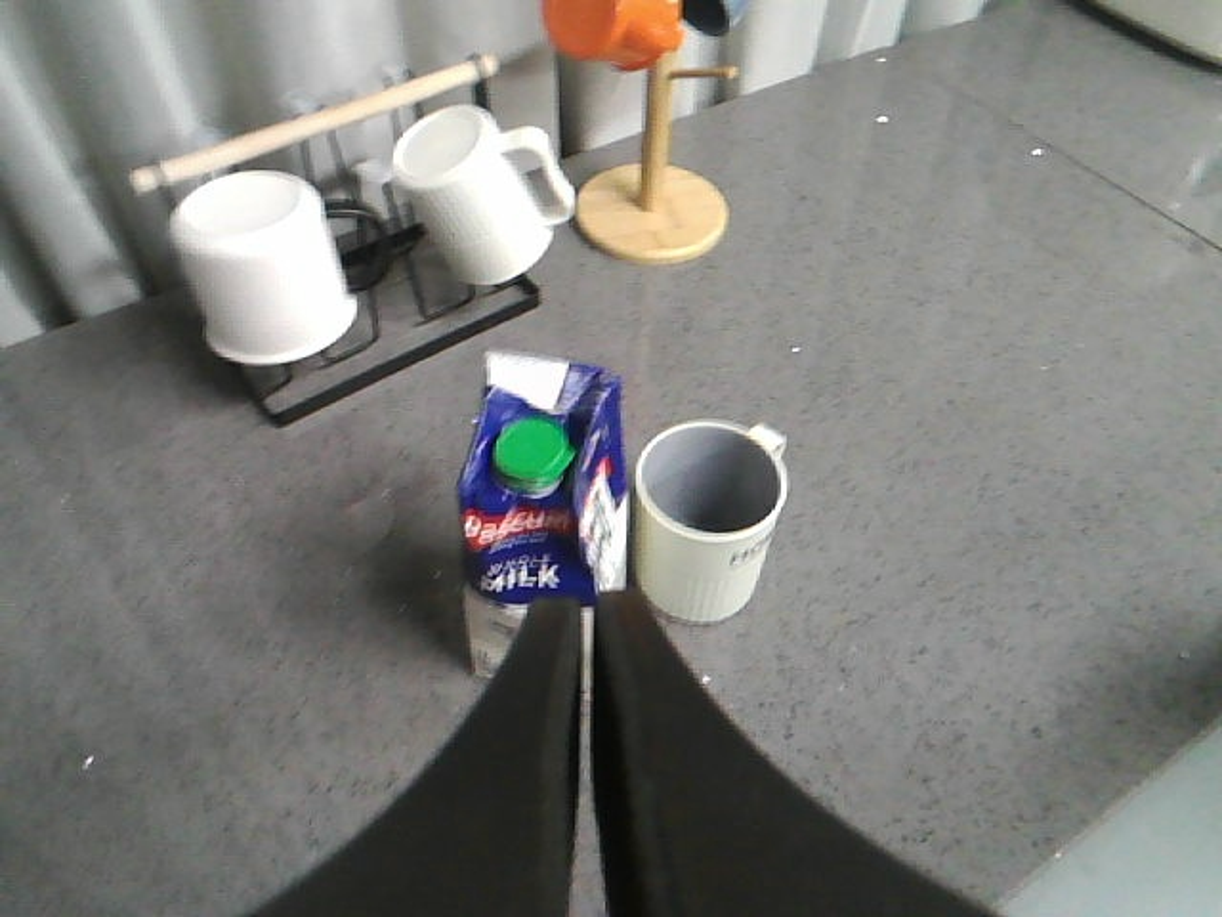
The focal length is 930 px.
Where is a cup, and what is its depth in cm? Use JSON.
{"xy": [711, 491], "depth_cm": 56.2}
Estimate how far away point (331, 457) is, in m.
0.648
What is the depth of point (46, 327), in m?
0.726
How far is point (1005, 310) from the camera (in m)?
0.723
